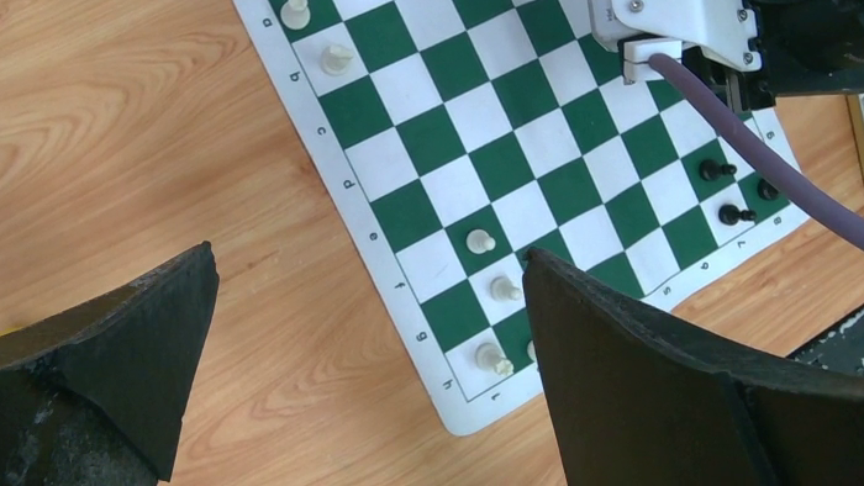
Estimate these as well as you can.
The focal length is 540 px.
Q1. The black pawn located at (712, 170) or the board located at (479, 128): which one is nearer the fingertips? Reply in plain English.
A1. The board is nearer.

